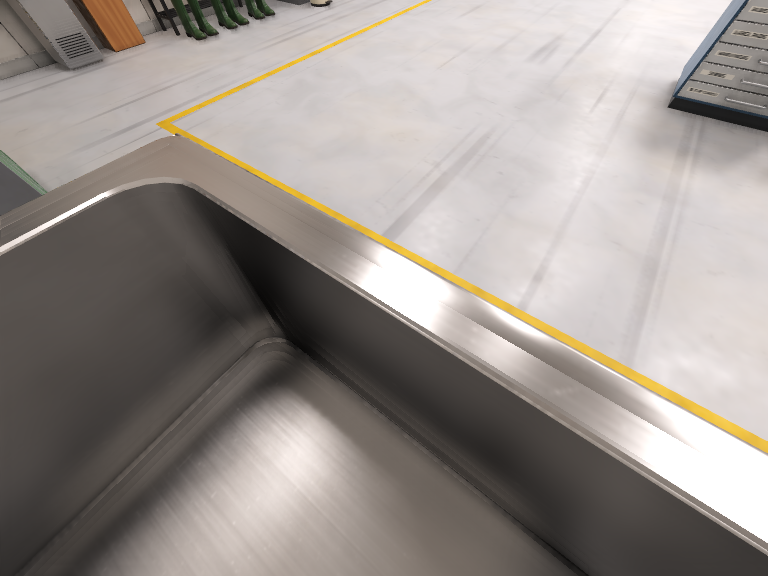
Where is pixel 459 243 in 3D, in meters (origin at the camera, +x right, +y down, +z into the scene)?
(0.367, -0.216, 1.376)

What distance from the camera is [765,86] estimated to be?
5.551 feet

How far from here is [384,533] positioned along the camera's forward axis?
12.74 inches

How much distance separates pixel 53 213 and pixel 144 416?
0.845ft

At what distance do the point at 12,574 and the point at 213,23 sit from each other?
4.702 meters

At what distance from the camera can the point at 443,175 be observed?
166.6 centimetres

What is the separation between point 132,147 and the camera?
187.3 cm

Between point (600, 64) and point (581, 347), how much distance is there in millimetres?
2837

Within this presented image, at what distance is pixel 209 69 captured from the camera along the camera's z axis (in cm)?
254.1

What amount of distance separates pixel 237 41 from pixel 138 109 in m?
1.447

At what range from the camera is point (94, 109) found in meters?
2.165

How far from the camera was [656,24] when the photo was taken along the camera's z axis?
118.76 inches

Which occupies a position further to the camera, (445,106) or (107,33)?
(107,33)

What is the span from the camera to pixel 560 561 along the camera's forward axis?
30.9 centimetres

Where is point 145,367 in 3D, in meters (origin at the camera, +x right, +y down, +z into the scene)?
(-0.267, 0.089, 0.317)

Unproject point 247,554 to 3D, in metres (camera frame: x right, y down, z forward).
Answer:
(-0.152, 0.297, 0.316)

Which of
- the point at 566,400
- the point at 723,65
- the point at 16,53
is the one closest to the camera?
the point at 566,400

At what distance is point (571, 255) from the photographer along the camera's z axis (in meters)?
1.326

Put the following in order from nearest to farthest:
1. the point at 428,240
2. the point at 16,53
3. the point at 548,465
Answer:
the point at 548,465 → the point at 428,240 → the point at 16,53

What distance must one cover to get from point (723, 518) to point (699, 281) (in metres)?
1.684

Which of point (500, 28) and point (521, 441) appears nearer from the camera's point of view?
point (521, 441)

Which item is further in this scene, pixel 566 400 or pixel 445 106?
pixel 445 106

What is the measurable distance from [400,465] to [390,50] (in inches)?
135.78
